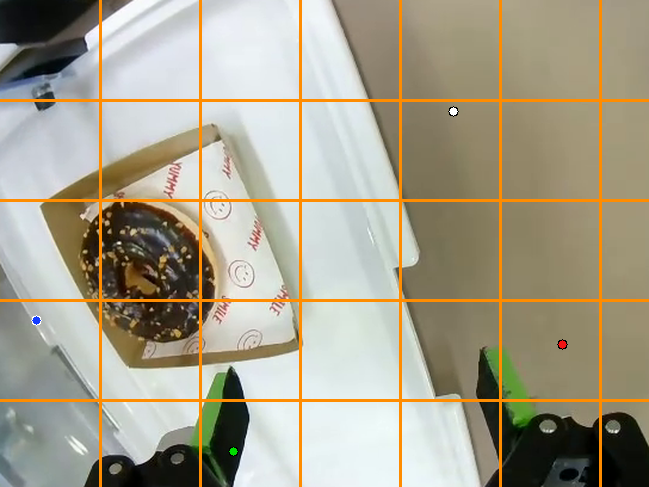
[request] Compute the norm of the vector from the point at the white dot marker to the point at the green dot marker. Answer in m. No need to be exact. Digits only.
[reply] 0.18
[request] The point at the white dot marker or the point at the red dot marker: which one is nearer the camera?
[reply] point at the white dot marker
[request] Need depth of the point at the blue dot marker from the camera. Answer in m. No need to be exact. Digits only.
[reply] 0.30
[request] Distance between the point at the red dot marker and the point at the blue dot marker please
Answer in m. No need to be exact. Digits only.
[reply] 0.40
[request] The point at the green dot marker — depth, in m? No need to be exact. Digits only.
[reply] 0.12
